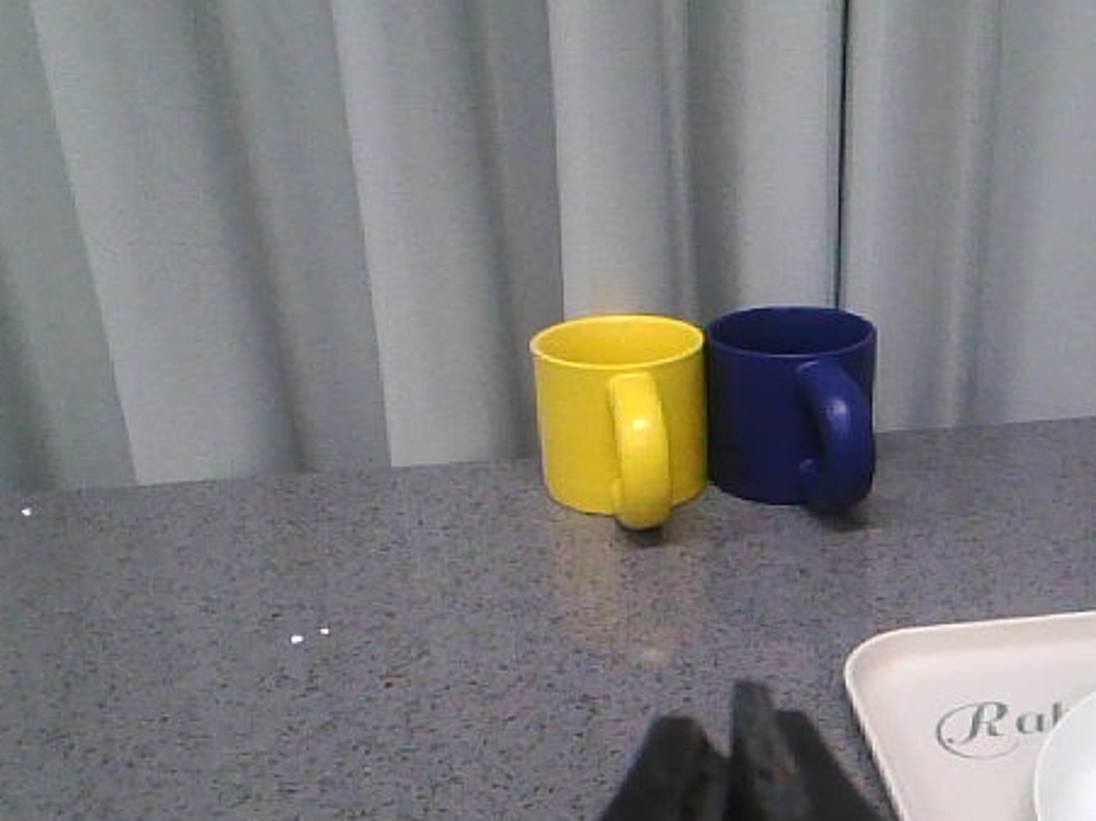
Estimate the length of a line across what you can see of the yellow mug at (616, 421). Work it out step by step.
Physical size ≈ 8.4 cm
Opposite edges: (537, 423), (702, 419)
Size in pixels = sqrt((702 - 537)^2 + (423 - 419)^2) = 165 px
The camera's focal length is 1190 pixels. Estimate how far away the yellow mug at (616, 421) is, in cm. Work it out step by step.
Distance = focal length * physical size / size in pixels = 1190 * 8.4 / 165 = 60.6 cm
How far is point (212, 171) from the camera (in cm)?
60.7
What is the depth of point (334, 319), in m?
0.670
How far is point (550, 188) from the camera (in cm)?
64.4
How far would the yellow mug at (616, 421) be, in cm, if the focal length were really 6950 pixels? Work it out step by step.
Distance = focal length * physical size / size in pixels = 6950 * 8.4 / 165 = 353.8 cm
